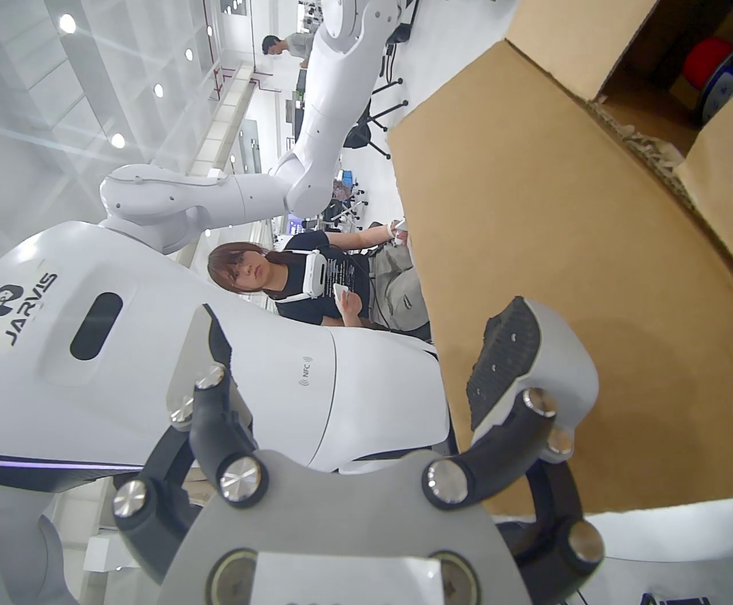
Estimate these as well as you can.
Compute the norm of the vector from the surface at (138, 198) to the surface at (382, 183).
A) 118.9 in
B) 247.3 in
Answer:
A
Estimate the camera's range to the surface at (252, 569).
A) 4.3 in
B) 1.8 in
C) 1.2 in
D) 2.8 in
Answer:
B
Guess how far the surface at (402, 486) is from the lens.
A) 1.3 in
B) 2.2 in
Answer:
B
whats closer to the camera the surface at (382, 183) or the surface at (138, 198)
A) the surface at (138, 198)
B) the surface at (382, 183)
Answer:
A
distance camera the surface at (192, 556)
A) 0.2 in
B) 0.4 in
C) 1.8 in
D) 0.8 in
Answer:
C
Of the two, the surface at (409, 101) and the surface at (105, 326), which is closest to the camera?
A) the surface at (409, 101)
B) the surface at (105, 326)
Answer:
B
